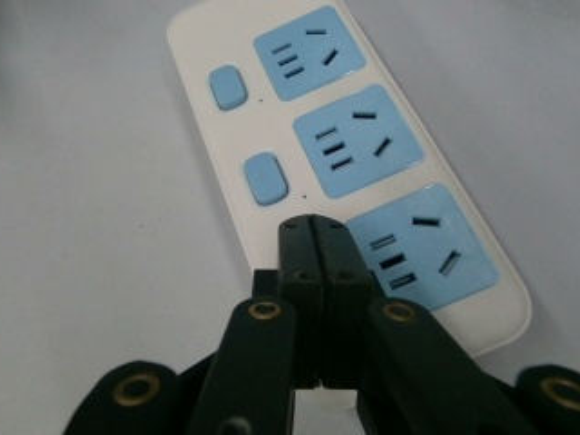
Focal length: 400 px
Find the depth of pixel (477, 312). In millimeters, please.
Roughly 111 millimeters.

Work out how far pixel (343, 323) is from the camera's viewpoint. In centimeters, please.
Roughly 7.3 centimeters.

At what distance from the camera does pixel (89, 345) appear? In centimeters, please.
Roughly 15.4 centimeters.

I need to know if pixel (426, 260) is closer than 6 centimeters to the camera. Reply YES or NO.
NO.

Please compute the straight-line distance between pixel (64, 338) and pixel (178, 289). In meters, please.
Roughly 0.052 meters.

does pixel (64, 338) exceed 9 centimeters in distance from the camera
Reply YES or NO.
YES.

